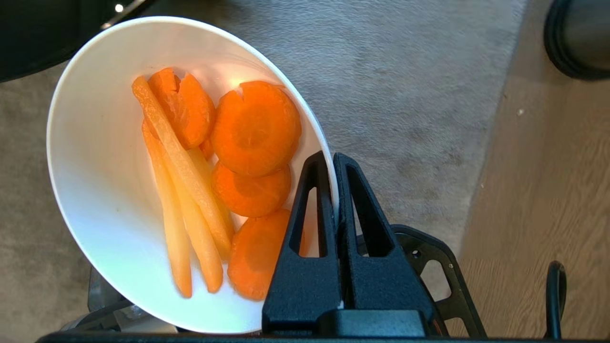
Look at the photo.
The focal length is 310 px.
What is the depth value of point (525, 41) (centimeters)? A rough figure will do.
66
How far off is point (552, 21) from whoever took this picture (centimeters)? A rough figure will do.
64
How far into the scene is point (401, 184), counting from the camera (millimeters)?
748
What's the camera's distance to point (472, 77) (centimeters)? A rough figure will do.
68
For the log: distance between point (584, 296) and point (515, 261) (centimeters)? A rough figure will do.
22
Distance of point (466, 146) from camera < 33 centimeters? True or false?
false
